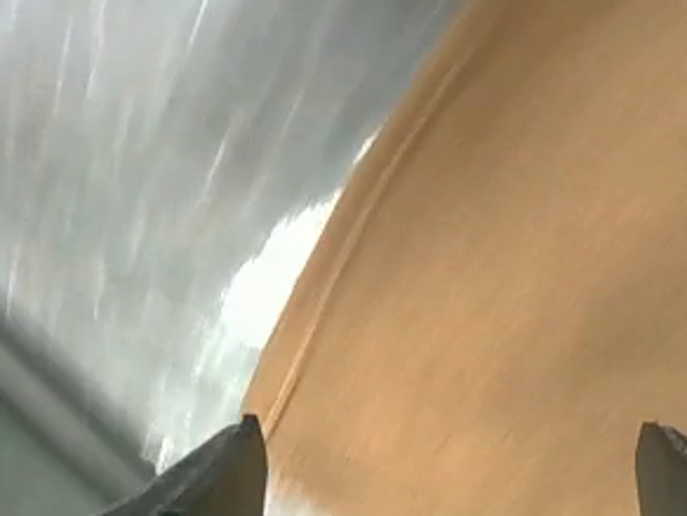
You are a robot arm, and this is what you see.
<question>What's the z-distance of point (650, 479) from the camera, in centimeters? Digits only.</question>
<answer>13.4</answer>
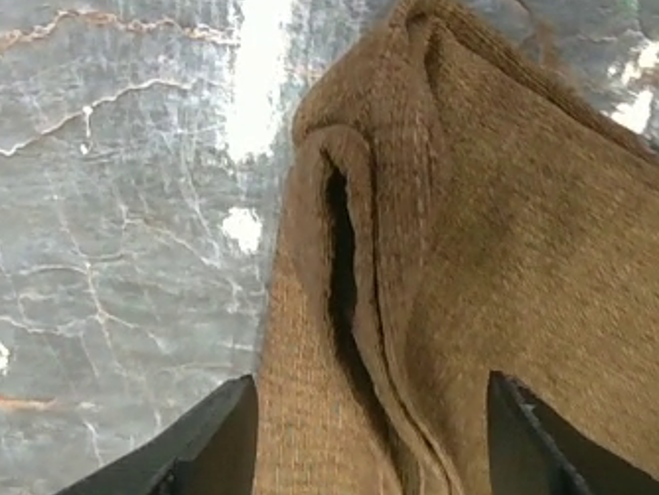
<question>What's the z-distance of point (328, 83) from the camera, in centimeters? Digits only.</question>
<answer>16.3</answer>
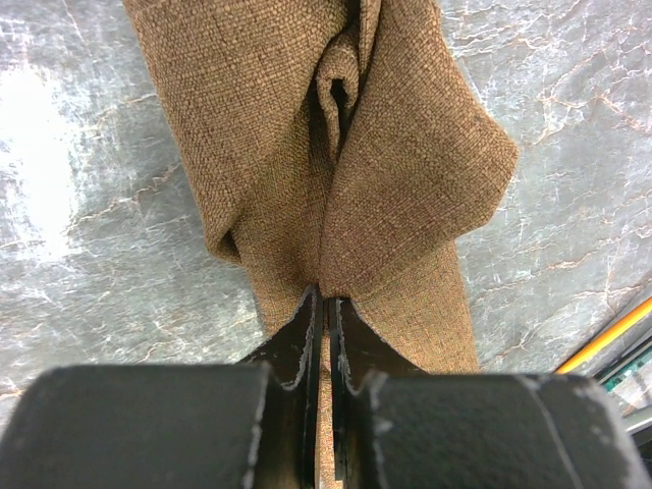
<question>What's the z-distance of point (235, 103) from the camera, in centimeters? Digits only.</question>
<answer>10.9</answer>
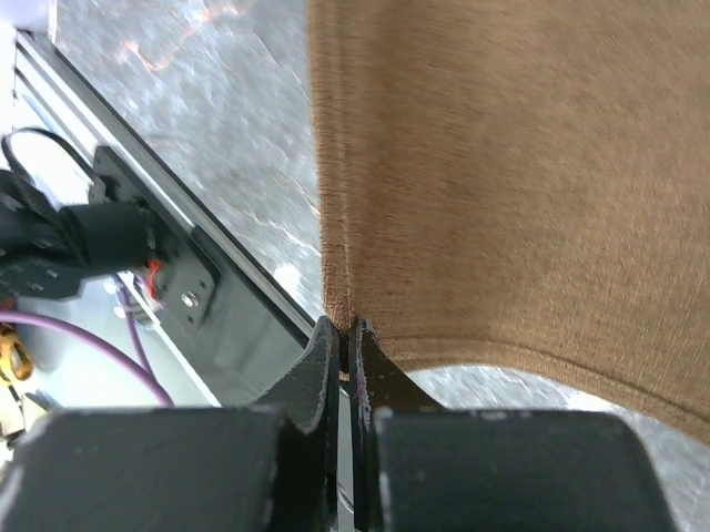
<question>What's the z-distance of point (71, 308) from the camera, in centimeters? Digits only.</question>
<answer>53.6</answer>
